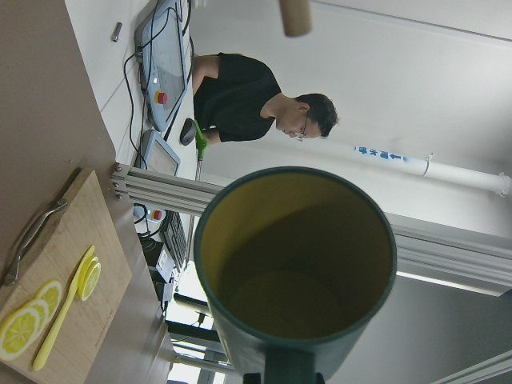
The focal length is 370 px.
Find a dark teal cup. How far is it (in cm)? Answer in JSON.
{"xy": [296, 248], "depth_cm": 20.2}
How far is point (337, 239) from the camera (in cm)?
18.3
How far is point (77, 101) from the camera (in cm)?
46.2
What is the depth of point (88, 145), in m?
0.510
